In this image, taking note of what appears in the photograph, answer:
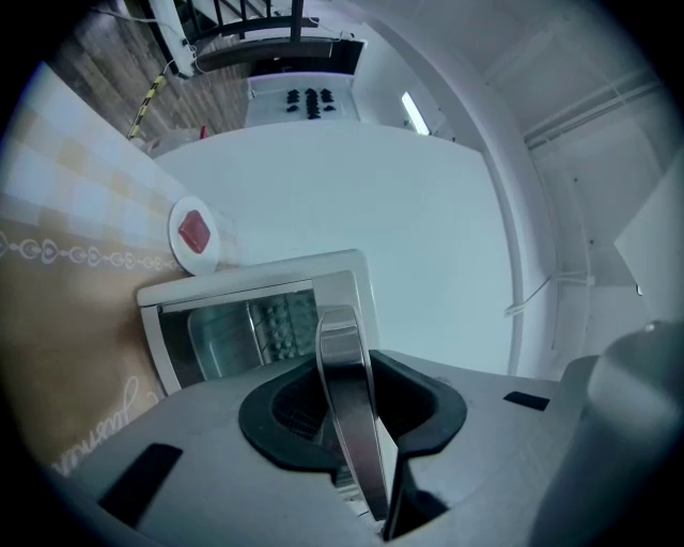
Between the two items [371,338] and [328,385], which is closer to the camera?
[328,385]

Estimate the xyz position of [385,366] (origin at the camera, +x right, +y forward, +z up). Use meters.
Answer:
(0.021, 0.079, -0.051)

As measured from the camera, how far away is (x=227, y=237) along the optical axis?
374 mm

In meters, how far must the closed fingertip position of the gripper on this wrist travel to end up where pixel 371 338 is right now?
0.040

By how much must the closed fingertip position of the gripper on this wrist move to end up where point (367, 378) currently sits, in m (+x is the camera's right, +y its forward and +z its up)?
(0.003, -0.029, -0.006)

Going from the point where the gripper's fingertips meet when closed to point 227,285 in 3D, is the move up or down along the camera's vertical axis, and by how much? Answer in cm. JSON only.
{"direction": "up", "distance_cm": 4.2}

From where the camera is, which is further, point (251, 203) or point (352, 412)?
point (251, 203)

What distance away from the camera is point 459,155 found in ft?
2.173

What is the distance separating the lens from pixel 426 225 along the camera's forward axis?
0.582 metres

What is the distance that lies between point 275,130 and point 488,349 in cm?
144.1

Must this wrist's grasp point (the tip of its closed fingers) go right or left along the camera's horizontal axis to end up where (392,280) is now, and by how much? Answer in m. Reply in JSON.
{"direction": "right", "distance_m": 0.149}

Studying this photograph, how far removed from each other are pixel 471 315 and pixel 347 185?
77.3cm

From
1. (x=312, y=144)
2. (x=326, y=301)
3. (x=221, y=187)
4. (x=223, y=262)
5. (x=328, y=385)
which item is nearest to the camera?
(x=328, y=385)

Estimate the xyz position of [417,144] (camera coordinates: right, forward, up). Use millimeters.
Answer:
(324, 596, 591)

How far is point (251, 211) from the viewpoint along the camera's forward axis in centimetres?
44.5

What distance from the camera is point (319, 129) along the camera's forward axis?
49.9 centimetres

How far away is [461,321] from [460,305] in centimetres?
7.5

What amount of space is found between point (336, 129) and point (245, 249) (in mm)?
563

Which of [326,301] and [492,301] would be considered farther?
[492,301]

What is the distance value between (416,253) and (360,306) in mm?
499

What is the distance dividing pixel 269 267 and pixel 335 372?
0.320 feet

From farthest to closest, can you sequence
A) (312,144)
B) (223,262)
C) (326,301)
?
(312,144)
(223,262)
(326,301)

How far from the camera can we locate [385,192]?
54.7cm

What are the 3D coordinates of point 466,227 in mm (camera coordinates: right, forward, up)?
(553, 637, 214)

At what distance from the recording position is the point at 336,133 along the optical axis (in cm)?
51.4

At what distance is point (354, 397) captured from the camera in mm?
82

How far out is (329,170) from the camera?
50.4 centimetres
